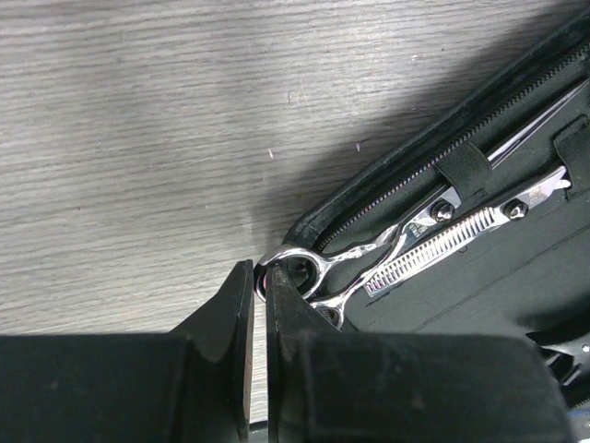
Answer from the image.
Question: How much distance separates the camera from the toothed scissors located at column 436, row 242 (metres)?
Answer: 0.175 metres

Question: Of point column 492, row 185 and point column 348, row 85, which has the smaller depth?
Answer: point column 348, row 85

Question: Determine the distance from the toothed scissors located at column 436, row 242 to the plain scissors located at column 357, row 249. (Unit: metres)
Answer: 0.037 metres

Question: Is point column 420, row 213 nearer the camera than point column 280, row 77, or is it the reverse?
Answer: point column 280, row 77

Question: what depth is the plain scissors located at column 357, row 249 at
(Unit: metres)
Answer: 0.164 metres

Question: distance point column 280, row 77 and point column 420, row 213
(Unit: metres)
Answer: 0.077 metres

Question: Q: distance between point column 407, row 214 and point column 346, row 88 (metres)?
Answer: 0.055 metres

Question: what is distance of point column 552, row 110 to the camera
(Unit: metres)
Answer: 0.157 metres

